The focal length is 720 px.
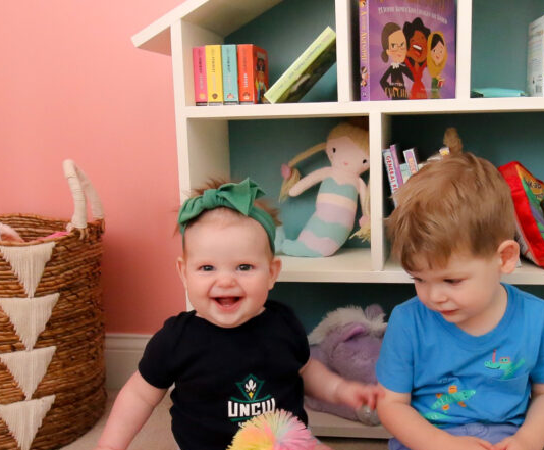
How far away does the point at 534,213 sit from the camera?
1238 millimetres

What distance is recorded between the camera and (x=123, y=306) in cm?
167

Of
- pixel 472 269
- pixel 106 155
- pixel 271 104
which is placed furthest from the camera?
pixel 106 155

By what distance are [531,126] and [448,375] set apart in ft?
2.04

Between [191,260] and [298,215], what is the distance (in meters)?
0.55

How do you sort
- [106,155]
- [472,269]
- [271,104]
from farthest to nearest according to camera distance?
[106,155] > [271,104] > [472,269]

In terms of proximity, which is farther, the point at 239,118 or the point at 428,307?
the point at 239,118

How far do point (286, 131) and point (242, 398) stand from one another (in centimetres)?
68

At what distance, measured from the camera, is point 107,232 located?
1660 mm

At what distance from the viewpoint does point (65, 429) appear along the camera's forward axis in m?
1.33

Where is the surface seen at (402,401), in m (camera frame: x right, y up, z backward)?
(0.20, -0.27, -1.06)

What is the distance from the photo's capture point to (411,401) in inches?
42.4

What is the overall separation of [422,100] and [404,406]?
51 cm

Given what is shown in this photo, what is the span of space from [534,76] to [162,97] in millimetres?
770

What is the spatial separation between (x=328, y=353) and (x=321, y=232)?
0.79 ft

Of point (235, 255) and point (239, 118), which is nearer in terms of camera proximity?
point (235, 255)

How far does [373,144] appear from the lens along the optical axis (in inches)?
48.4

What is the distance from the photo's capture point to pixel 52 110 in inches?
65.0

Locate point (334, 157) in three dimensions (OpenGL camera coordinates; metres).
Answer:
(0.13, 0.14, -1.46)

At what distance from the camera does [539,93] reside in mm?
1254

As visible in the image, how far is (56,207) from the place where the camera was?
168 cm

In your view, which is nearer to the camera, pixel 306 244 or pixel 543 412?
pixel 543 412

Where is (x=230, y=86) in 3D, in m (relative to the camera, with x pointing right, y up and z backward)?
(-0.07, 0.24, -1.29)
